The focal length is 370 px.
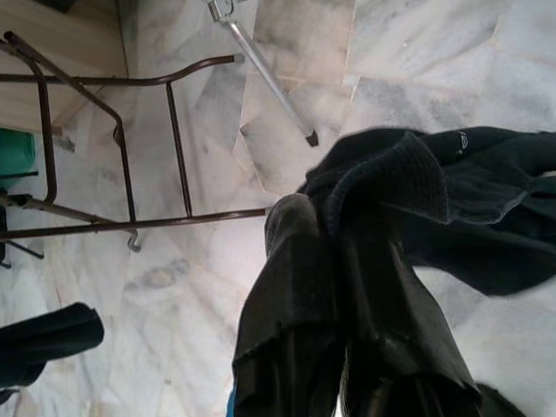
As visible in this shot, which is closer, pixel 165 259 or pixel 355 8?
pixel 355 8

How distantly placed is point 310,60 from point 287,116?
0.474ft

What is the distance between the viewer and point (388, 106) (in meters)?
0.804

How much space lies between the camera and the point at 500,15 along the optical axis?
0.689 metres

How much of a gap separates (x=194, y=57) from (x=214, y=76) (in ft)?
0.350

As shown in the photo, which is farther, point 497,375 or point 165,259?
point 165,259

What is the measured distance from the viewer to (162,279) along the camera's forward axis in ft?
3.885

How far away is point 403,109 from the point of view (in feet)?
2.581

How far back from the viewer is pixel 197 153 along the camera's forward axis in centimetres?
110.7

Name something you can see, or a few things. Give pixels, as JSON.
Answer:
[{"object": "black garment", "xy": [464, 203]}]

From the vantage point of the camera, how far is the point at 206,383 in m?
1.086

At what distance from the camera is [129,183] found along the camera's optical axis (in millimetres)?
1091

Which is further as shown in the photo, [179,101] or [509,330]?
[179,101]

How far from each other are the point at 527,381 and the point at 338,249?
80.0cm

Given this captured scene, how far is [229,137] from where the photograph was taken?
1.038 meters

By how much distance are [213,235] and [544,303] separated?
2.586 feet

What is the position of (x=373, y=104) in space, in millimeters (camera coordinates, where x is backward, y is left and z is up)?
(-821, -215, 233)

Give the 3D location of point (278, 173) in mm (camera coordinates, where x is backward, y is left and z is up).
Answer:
(-954, -1, 91)
